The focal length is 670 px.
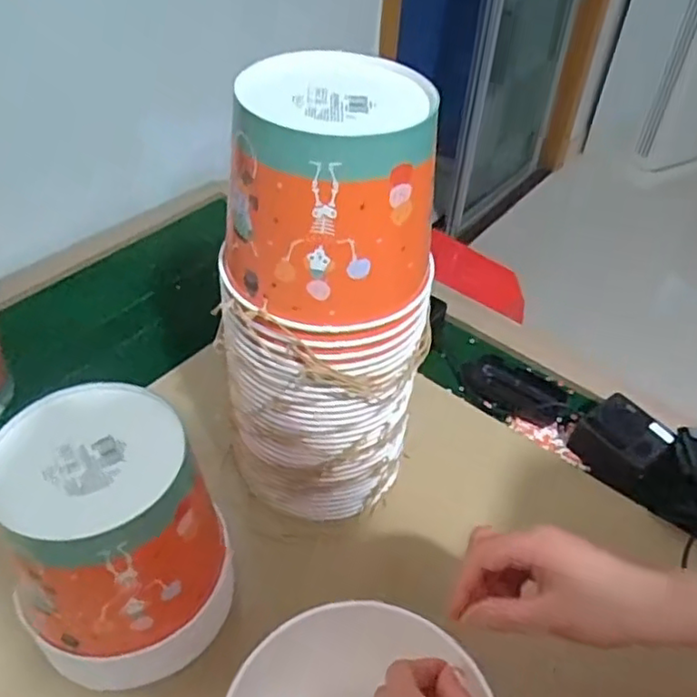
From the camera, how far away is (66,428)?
1.529ft

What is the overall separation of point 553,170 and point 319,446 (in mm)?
2417

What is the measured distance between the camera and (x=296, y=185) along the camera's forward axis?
0.398 metres

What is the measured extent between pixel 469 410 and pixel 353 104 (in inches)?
15.85

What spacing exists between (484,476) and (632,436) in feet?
0.501

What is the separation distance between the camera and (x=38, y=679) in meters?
0.517

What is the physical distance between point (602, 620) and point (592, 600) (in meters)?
0.011

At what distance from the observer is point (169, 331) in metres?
0.870

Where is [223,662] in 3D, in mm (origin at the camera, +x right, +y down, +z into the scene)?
(-103, 260, 551)

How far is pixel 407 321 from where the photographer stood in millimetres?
487

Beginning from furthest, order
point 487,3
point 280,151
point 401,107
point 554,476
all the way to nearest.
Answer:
point 487,3 → point 554,476 → point 401,107 → point 280,151

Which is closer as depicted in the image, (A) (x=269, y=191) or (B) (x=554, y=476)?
(A) (x=269, y=191)

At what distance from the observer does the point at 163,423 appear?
474mm

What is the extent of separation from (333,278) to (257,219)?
62 millimetres

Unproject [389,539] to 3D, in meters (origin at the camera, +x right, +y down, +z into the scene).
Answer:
(0.038, 0.177, 0.619)

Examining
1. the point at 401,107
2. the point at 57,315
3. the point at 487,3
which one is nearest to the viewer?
the point at 401,107

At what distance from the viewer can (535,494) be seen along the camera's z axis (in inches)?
26.30

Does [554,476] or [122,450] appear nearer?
[122,450]

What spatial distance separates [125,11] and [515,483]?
1293 mm

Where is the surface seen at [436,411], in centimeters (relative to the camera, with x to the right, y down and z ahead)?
(9.6, 6.9, 72.4)

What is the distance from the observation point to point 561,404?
0.737m

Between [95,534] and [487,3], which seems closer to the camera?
[95,534]

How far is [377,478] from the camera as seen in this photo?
24.16 inches
